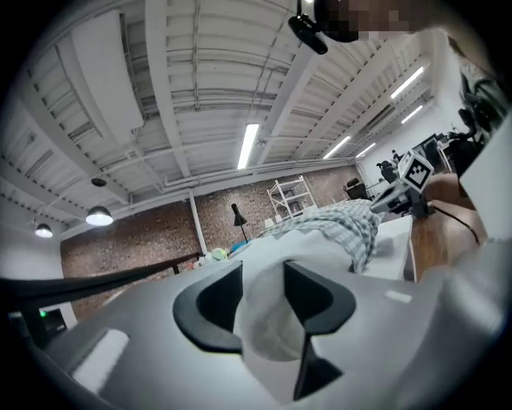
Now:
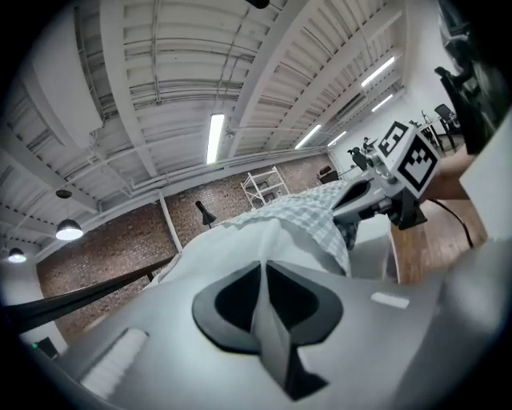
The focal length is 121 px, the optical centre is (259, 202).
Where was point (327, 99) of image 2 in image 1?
[357, 110]
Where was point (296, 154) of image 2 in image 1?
[323, 165]
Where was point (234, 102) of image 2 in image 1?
[267, 111]
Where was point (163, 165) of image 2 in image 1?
[196, 167]
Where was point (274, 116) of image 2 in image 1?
[304, 126]
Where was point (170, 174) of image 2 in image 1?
[202, 175]
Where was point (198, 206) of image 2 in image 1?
[233, 208]
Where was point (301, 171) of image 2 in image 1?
[327, 182]
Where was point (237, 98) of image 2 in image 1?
[270, 109]
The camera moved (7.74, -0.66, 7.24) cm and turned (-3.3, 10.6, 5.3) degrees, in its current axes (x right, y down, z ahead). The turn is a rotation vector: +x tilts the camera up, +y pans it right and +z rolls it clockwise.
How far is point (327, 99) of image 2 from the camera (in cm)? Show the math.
Match in image 1: (357, 110)
Lens distortion: too large to triangulate
Depth ≈ 280.6 cm
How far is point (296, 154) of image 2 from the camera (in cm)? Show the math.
Match in image 1: (323, 165)
Lens distortion: too large to triangulate
Depth ≈ 494.2 cm
